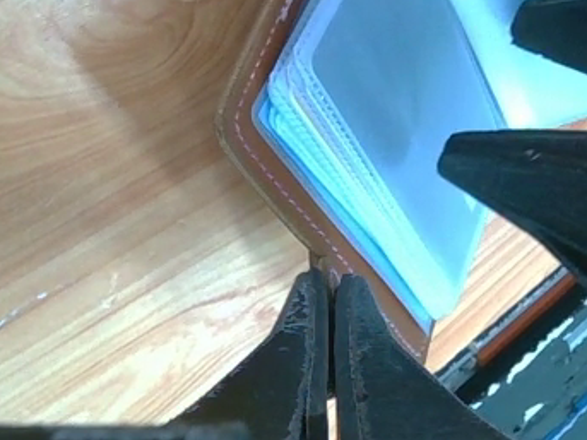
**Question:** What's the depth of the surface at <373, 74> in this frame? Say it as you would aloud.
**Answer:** Sixteen centimetres

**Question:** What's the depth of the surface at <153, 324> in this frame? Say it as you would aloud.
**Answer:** Nineteen centimetres

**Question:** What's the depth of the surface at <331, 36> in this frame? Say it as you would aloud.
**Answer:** Fifteen centimetres

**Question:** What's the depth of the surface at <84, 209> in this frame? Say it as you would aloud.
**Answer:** Sixteen centimetres

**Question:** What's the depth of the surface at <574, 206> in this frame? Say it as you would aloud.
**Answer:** Fifteen centimetres

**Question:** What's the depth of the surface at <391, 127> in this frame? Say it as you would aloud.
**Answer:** Seventeen centimetres

